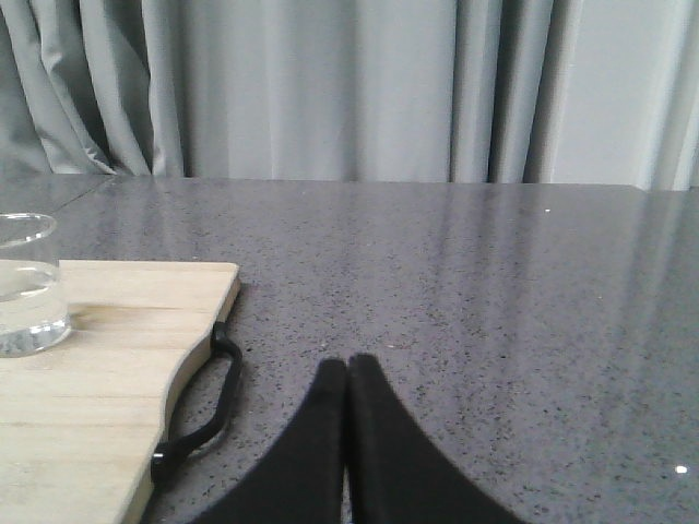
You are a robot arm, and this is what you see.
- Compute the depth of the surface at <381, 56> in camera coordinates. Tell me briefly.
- 25.8 inches or so.
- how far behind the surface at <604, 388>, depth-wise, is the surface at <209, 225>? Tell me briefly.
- The surface at <209, 225> is 9.2 inches farther back.
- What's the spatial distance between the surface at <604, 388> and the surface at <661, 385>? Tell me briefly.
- They're about 1.3 inches apart.
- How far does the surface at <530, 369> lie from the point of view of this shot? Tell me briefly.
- Estimated at 11.8 inches.
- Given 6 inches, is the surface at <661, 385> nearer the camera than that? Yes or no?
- No.
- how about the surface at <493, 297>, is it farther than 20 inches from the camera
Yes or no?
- No.
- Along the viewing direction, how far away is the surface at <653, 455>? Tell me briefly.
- It's about 9.4 inches away.
